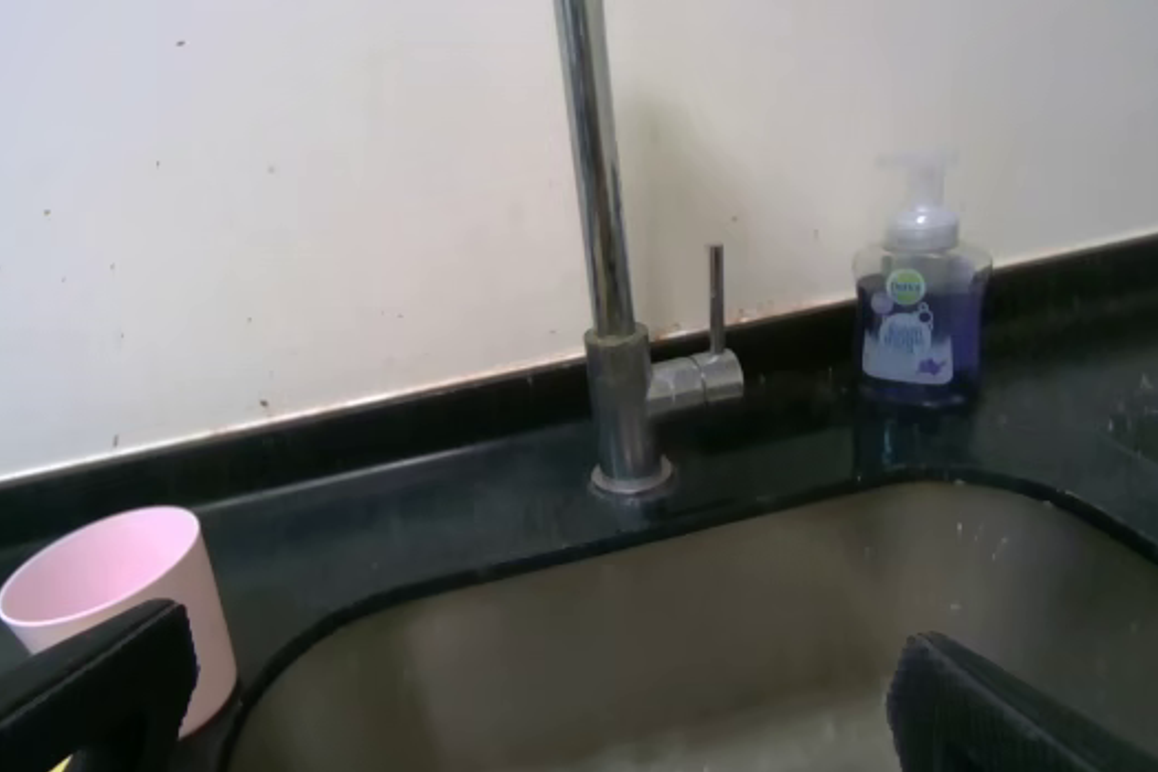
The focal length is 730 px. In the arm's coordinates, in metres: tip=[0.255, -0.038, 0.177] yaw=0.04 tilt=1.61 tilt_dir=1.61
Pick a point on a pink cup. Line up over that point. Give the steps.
Pink cup: at (131, 561)
Spot straight below the gripper: below the picture
Offset right in the picture ≈ -0.217 m
Offset up in the picture ≈ 0.190 m
Picture right, in the arm's axes = (cos(yaw), sin(yaw)) = (cos(0.04), sin(0.04)) = (0.999, 0.040)
Picture up, in the arm's axes = (-sin(yaw), cos(yaw)) = (-0.040, 0.999)
Move = offset right × picture right + offset up × picture up = -0.217 × (0.999, 0.040) + 0.190 × (-0.040, 0.999) = (-0.224, 0.181) m
Target = tip + move = (0.255, -0.038) + (-0.224, 0.181) = (0.031, 0.143) m
Distance to move = √((-0.224)² + 0.181²) = 0.288 m
Lined up before the move (within 0.02 m)? 0.288 ≥ 0.02, so no
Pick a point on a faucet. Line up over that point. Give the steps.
Faucet: at (640, 389)
Spot straight below the gripper: below the picture
Offset right in the picture ≈ 0.030 m
Offset up in the picture ≈ 0.313 m
Picture right, in the arm's axes = (cos(yaw), sin(yaw)) = (cos(0.04), sin(0.04)) = (0.999, 0.040)
Picture up, in the arm's axes = (-sin(yaw), cos(yaw)) = (-0.040, 0.999)
Move = offset right × picture right + offset up × picture up = 0.030 × (0.999, 0.040) + 0.313 × (-0.040, 0.999) = (0.017, 0.314) m
Target = tip + move = (0.255, -0.038) + (0.017, 0.314) = (0.272, 0.276) m
Distance to move = √(0.017² + 0.314²) = 0.314 m
Lined up before the move (within 0.02 m)? 0.314 ≥ 0.02, so no
